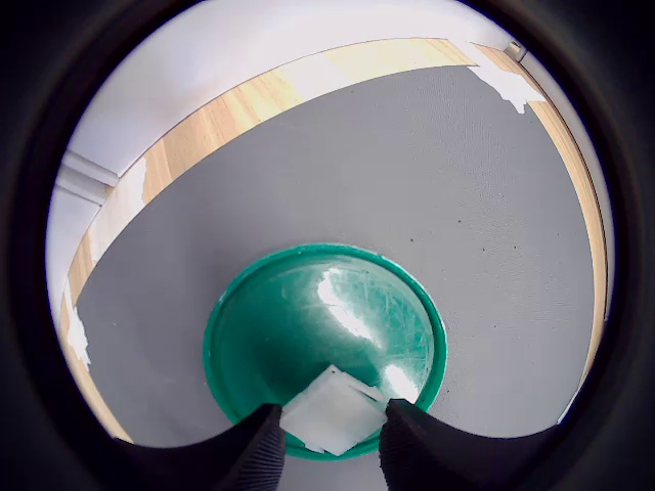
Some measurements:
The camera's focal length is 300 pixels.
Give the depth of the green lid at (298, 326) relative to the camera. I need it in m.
roughly 0.093 m
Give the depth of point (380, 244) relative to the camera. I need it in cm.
roughly 9.9 cm
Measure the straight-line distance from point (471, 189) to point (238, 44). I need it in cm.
roughly 11.6 cm
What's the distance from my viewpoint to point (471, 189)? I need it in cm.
roughly 10.1 cm
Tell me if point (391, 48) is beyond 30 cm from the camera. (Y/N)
N
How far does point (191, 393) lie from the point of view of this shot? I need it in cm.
roughly 9.2 cm
